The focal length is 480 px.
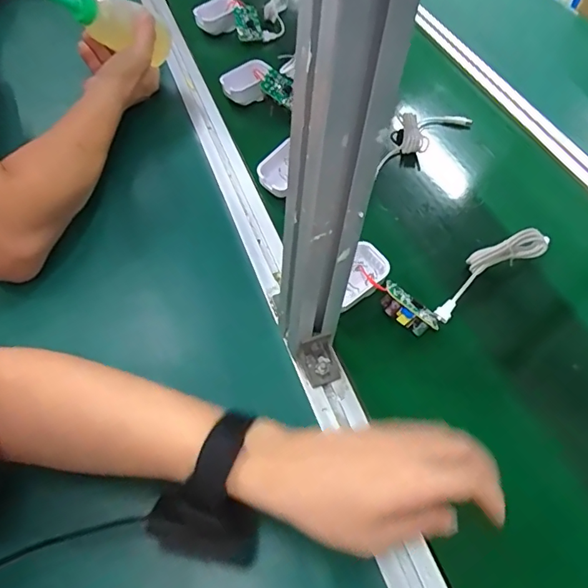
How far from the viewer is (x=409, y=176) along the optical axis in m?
0.600

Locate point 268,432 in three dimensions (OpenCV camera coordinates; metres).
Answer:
(-0.017, 0.089, 0.307)

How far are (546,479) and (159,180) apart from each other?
1.696 ft

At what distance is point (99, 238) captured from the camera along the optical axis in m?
0.515

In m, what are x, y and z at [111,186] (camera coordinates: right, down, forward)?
(-0.207, -0.122, 0.542)

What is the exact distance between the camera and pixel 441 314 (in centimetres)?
47.4

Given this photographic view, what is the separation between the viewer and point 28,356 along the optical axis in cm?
34.4

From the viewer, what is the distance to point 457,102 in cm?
73.7

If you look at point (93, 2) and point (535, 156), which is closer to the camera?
point (93, 2)

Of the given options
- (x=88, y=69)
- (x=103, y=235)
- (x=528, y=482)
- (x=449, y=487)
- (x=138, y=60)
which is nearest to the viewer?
(x=449, y=487)

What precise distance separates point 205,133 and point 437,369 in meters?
0.416

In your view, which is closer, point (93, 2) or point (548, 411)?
point (548, 411)

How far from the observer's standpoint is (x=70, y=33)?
2.010 ft

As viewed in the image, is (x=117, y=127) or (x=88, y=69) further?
(x=88, y=69)

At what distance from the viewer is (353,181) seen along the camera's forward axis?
0.907ft

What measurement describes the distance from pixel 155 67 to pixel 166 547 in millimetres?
553

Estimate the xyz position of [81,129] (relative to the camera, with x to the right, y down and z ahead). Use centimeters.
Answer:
(-23.2, -18.0, 52.2)

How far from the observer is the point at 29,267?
18.19 inches

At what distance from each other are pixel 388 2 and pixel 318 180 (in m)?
0.096

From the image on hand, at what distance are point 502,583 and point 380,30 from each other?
0.458m

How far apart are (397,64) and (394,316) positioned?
269mm

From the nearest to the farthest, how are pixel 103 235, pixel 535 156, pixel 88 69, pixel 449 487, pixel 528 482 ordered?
pixel 449 487 < pixel 528 482 < pixel 103 235 < pixel 88 69 < pixel 535 156

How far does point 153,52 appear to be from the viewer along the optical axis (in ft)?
1.981
